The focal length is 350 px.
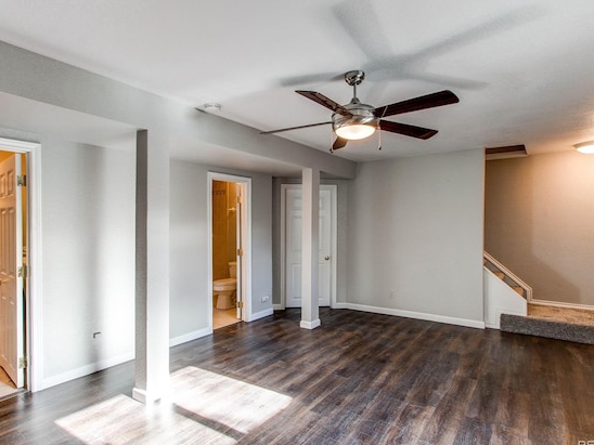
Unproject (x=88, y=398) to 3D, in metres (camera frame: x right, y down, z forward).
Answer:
(-1.74, 1.48, 2.91)

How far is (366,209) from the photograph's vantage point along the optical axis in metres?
5.83

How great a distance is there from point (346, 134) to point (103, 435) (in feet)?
8.90

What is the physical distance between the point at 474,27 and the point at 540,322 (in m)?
4.17

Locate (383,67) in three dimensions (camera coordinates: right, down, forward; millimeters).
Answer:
(595, -1067, 2376)

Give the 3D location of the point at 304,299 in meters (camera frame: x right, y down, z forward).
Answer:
(0.10, 1.09, 4.91)

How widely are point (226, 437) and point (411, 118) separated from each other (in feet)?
10.5

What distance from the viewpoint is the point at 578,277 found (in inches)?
205

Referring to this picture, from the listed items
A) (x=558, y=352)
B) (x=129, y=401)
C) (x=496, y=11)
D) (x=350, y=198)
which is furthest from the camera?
(x=350, y=198)

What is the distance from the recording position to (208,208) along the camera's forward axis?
181 inches

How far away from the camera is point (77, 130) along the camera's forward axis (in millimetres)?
2895

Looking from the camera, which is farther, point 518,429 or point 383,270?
point 383,270

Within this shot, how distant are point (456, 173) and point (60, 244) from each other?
195 inches

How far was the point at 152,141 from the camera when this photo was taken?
9.41ft

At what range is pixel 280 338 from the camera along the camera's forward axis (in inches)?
174

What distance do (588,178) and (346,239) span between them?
3.72 metres

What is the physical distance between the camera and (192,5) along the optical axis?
1.74 m

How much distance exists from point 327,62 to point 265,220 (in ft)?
11.3

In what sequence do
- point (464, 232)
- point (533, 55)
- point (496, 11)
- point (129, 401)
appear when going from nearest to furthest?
1. point (496, 11)
2. point (533, 55)
3. point (129, 401)
4. point (464, 232)

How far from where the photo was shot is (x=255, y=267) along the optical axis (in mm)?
5279

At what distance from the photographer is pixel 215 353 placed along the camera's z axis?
3.91 meters

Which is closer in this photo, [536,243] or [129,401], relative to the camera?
[129,401]
